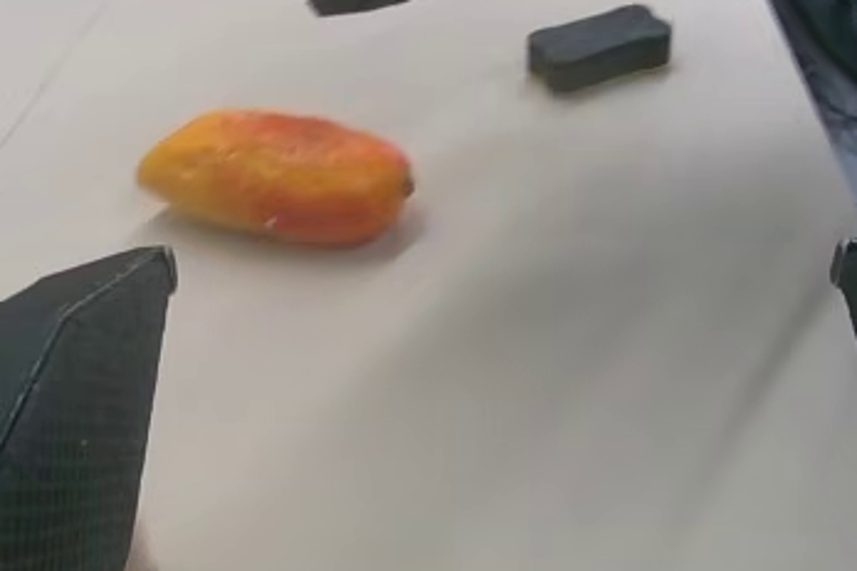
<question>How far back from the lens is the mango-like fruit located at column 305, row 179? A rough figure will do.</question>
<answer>15 inches</answer>
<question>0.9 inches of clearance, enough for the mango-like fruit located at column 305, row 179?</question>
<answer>no</answer>
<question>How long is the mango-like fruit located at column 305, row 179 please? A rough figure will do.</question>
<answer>4 inches</answer>
